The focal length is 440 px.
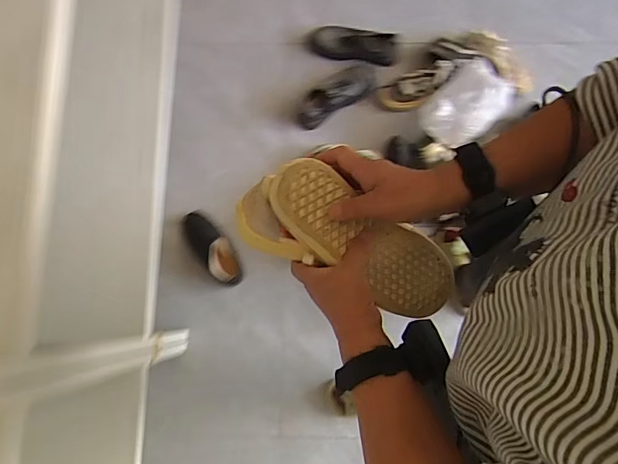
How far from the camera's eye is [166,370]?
3.931 ft

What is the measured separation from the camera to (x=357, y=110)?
1325 millimetres

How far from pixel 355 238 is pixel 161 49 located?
115.7 centimetres

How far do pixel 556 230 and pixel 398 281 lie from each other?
198 mm

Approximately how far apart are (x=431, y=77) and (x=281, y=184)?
3.214 ft

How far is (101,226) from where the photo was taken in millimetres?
1313

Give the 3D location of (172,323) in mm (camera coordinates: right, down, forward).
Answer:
(-374, 251, 1218)

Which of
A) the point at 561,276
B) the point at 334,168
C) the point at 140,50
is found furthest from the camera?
the point at 140,50

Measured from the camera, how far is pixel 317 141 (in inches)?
53.07

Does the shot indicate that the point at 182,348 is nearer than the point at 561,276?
No

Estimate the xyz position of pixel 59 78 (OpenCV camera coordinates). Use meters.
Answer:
(-0.676, -0.417, 1.204)

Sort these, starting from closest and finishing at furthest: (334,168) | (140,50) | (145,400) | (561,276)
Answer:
(561,276) < (334,168) < (145,400) < (140,50)

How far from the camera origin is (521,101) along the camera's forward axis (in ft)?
4.040

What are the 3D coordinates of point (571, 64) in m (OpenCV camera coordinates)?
(0.723, -0.462, 1.226)

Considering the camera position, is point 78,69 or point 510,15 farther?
point 510,15

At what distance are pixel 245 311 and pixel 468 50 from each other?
95.0 cm

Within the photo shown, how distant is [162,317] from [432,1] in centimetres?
124.8

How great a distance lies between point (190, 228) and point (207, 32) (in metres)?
0.608

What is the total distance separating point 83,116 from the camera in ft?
4.074

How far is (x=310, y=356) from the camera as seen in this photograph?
121.4cm

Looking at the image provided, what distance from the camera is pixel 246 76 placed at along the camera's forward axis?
1.378 metres

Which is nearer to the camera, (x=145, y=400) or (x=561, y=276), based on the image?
(x=561, y=276)

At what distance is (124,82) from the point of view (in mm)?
1287
